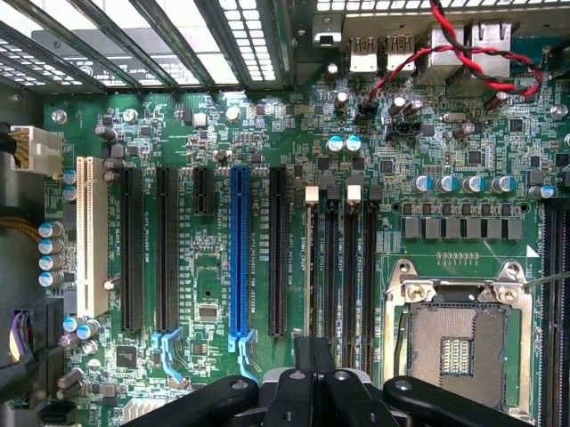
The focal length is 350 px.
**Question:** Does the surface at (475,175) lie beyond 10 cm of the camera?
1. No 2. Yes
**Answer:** 2. Yes

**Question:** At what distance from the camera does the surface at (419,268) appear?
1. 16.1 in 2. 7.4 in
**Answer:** 2. 7.4 in

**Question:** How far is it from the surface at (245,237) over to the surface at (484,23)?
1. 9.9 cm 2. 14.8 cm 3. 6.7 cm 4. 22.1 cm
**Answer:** 2. 14.8 cm

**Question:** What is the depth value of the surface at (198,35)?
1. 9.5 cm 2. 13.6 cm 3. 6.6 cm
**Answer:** 2. 13.6 cm

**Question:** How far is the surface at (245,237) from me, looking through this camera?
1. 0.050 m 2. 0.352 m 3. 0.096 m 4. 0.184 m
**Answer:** 4. 0.184 m

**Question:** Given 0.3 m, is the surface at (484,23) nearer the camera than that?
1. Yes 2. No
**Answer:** 1. Yes

